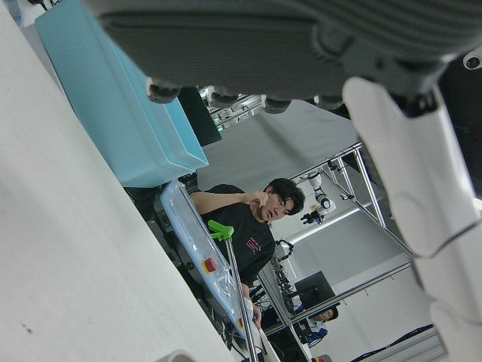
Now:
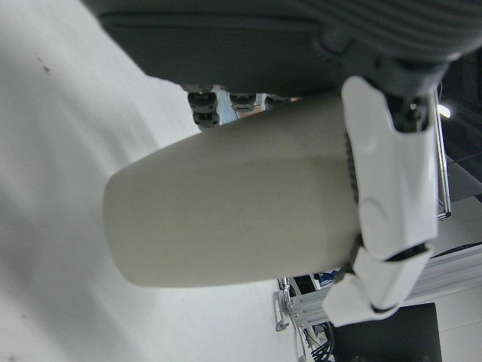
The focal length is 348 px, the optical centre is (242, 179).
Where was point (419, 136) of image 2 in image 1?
moved
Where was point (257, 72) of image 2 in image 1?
on the gripper
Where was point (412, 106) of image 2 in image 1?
on the gripper
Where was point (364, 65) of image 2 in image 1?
on the gripper
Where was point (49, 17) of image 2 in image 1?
[57, 269]
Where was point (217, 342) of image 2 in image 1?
out of view
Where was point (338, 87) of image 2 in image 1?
on the gripper
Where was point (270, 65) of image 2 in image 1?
on the gripper
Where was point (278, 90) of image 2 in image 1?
on the gripper
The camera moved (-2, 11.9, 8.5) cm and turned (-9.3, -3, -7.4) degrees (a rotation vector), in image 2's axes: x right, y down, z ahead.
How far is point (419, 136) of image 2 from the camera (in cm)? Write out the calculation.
Match in image 1: it moved, so can't triangulate
Depth ≈ 7.3 cm
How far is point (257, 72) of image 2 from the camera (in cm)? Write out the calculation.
Match in image 1: it moves with the camera, so can't triangulate
Depth ≈ 9.1 cm
